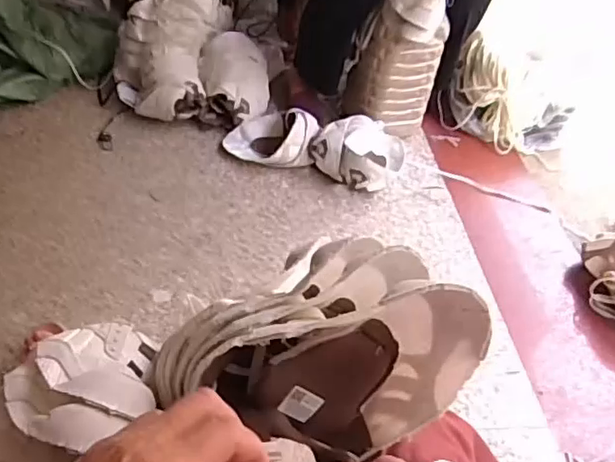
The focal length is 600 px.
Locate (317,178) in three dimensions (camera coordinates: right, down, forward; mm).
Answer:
(19, -119, 1383)

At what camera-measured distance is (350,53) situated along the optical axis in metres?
1.466

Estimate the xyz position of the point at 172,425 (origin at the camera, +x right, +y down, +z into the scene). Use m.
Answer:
(-0.067, 0.095, 0.285)

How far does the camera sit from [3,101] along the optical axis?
148.3 centimetres

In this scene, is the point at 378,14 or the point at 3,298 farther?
the point at 378,14

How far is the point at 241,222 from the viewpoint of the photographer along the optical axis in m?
1.249

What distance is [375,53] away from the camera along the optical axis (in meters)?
1.407

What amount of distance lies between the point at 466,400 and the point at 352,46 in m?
0.864

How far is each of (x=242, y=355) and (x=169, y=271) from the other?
2.341 feet

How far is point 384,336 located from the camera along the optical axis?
1.308 ft

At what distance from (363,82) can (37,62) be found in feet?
2.678

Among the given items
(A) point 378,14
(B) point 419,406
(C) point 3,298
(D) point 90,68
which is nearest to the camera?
(B) point 419,406

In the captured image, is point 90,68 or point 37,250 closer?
point 37,250

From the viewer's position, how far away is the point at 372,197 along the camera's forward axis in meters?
1.368

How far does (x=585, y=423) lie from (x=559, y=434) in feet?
0.189

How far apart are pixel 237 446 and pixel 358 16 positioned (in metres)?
1.278

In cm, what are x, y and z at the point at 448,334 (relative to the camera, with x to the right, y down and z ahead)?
(8.8, 6.6, 38.5)

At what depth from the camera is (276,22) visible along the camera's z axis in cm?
174.9

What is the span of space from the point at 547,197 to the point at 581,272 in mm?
252

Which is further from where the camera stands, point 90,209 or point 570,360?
point 90,209

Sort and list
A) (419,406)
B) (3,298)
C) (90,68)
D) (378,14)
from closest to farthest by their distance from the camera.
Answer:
1. (419,406)
2. (3,298)
3. (378,14)
4. (90,68)

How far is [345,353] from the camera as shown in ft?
1.321

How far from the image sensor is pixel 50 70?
4.935 feet
